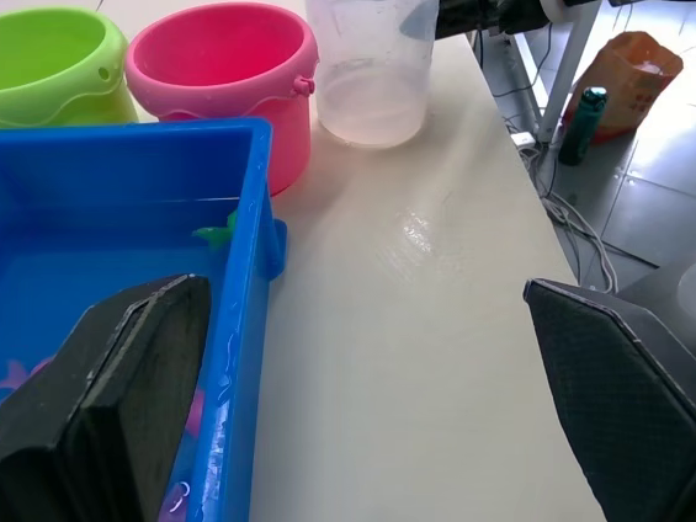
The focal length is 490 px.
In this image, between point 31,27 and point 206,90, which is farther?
point 31,27

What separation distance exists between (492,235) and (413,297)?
0.08m

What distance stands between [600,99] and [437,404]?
4.231 feet

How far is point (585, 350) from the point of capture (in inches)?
2.98

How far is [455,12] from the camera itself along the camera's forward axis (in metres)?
0.37

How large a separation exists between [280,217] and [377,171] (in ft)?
0.28

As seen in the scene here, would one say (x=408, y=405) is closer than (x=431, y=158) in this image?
Yes

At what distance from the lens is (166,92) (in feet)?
0.91

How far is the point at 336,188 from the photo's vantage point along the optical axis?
35.7 centimetres

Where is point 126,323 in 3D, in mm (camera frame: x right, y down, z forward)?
(-31, 9, 68)

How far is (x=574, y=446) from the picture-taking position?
7.8 cm

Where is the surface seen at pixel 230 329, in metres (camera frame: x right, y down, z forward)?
(-0.043, 0.025, 0.178)

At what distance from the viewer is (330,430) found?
23.6 centimetres

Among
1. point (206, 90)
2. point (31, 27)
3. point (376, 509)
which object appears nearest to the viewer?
point (376, 509)

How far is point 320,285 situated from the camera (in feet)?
0.97

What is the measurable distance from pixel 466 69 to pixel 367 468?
38.2 centimetres

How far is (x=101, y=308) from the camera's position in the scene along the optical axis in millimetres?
72

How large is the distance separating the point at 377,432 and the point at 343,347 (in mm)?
51

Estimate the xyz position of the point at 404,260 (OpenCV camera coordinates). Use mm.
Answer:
(36, -1, 309)

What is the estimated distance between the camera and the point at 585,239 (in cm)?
123.1

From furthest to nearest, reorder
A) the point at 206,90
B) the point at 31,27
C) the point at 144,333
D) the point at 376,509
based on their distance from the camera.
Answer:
1. the point at 31,27
2. the point at 206,90
3. the point at 376,509
4. the point at 144,333

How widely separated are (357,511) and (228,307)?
4.26 inches

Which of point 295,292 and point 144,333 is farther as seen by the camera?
point 295,292
